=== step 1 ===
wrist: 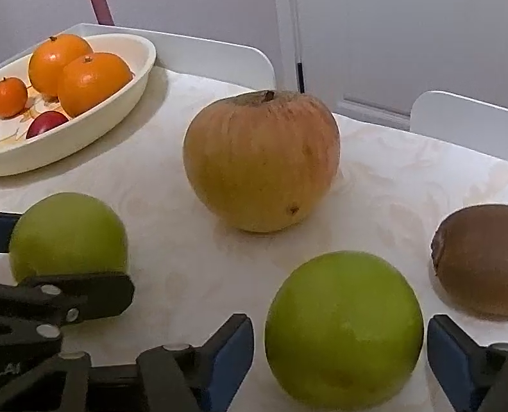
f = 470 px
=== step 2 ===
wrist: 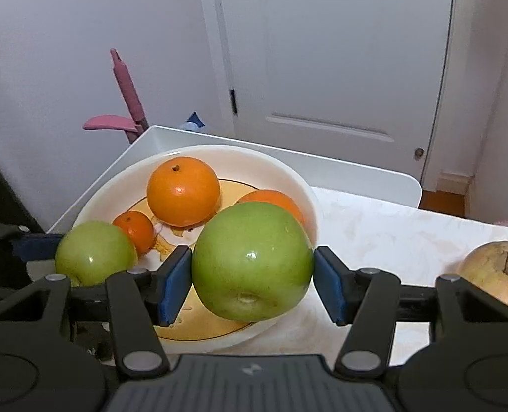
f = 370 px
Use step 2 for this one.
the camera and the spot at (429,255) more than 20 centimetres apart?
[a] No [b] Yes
[b] Yes
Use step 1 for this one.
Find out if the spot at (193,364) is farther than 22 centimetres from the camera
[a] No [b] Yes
[a] No
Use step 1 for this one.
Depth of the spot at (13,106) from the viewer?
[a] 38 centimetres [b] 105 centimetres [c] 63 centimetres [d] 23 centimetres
[a] 38 centimetres
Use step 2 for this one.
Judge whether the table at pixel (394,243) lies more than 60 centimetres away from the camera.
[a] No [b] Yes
[a] No
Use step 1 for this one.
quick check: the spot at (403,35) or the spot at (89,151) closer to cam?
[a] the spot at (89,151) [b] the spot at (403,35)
[a] the spot at (89,151)
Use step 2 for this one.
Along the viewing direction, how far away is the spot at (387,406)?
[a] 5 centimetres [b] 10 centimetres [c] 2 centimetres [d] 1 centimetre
[a] 5 centimetres
